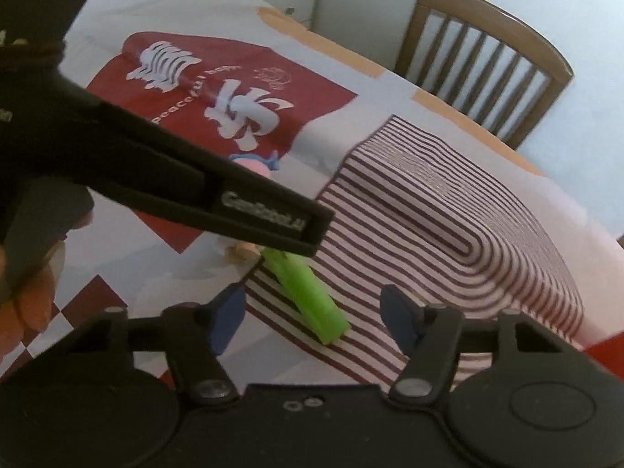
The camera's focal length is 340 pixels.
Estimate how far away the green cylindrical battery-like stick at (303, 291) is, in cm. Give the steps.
Real size ≈ 1.8 cm
Opposite edges: (292, 300), (319, 280)
Size in pixels = √((319 − 292)² + (300 − 280)²) = 34 px
Distance from the camera = focal length × real size / size in pixels = 340 × 1.8 / 34 = 18.0 cm
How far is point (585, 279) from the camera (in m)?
0.230
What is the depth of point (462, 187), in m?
0.259
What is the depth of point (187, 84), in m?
0.259
